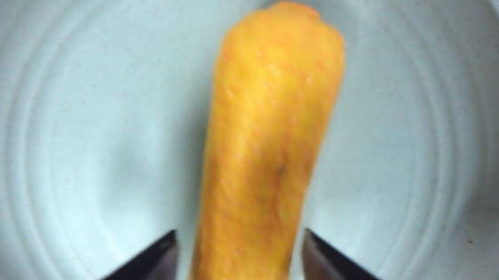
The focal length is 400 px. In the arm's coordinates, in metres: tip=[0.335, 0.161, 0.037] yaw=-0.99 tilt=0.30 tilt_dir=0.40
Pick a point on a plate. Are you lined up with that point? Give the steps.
Plate: pixel (85, 50)
Going straight down, the gripper lands at: (241, 239)
Gap right in the image: about -0.056 m
Gap up in the image: about 0.064 m
Image right, in the arm's axes = (cos(yaw), sin(yaw)) = (cos(-0.99), sin(-0.99)) = (0.549, -0.836)
Image up, in the arm's axes = (-sin(yaw), cos(yaw)) = (0.836, 0.549)
Move = gap right * image right + gap up * image up = -0.056 * (0.549, -0.836) + 0.064 * (0.836, 0.549) = (0.023, 0.082) m
Goal = tip + move = (0.335, 0.161) + (0.023, 0.082) = (0.358, 0.243) m
Length of the move = sqrt(0.023^2 + 0.082^2) = 0.085 m
Lined up (within 0.02 m)? 0.085 >= 0.02, so no
